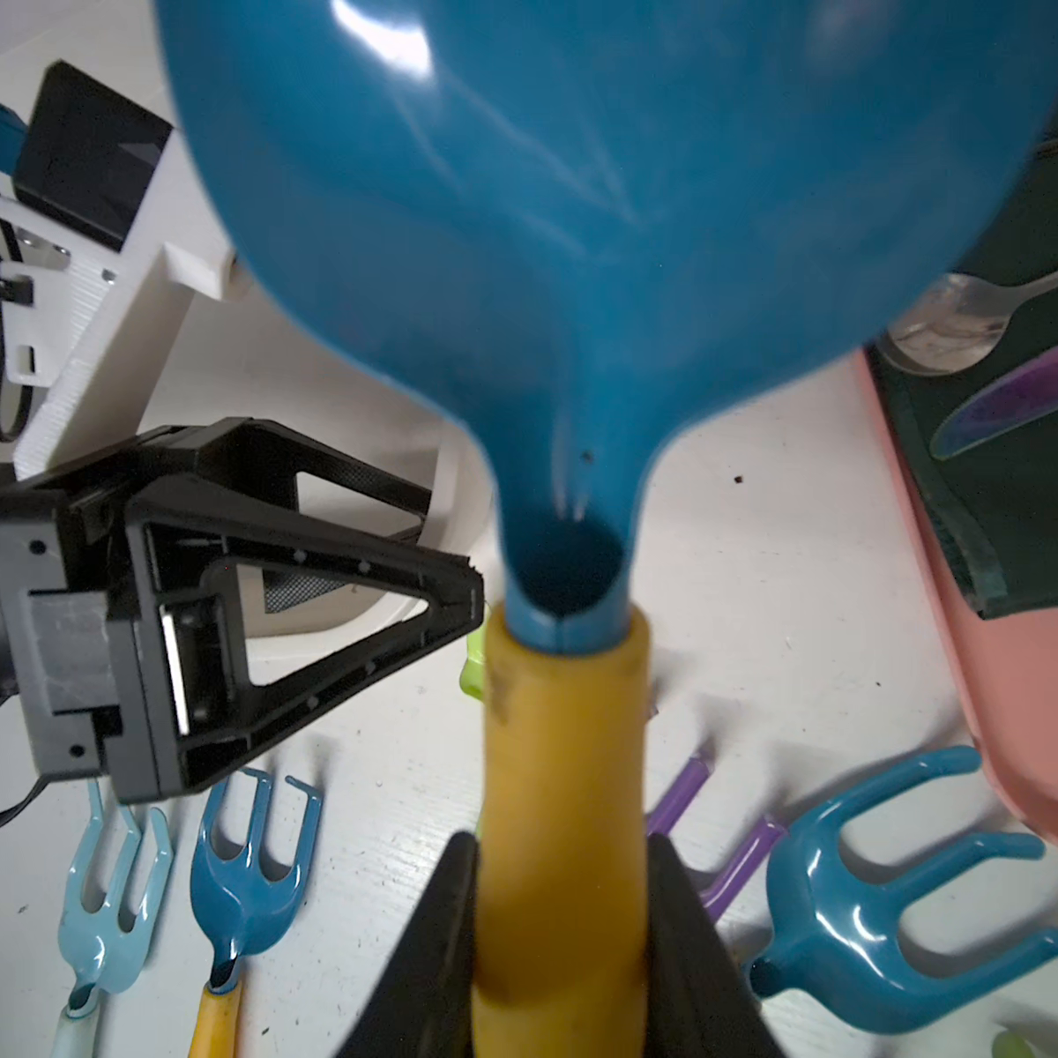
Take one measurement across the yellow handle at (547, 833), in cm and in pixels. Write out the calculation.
Real size ≈ 1.8 cm
Edges: (483, 833), (644, 834)
Apparent size = √((644 − 483)² + (834 − 833)²) = 161 px
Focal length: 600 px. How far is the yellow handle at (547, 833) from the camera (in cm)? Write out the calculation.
Depth = focal length × real size ÷ apparent size = 600 × 1.8 ÷ 161 = 6.7 cm
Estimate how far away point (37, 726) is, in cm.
13.0
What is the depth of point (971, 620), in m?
0.21
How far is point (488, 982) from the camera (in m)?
0.07
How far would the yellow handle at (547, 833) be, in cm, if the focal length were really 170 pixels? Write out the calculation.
Depth = focal length × real size ÷ apparent size = 170 × 1.8 ÷ 161 = 1.9 cm
